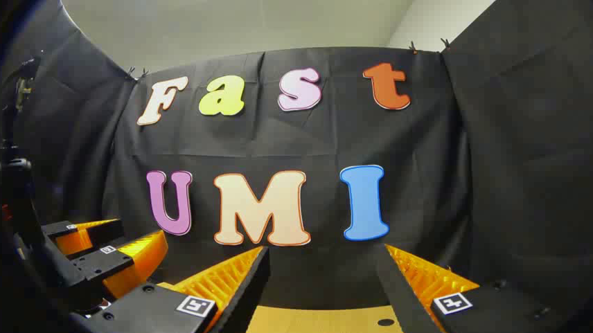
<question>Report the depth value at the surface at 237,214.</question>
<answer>796 mm</answer>
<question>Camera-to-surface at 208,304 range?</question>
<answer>72 mm</answer>
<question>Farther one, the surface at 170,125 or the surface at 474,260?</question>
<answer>the surface at 170,125</answer>
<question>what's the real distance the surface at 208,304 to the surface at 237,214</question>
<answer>760 mm</answer>
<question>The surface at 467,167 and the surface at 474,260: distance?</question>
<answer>443 mm</answer>
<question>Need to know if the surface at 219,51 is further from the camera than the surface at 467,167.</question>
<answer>yep</answer>
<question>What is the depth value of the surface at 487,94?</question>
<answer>566 mm</answer>
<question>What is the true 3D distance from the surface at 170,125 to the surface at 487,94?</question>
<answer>1404 mm</answer>
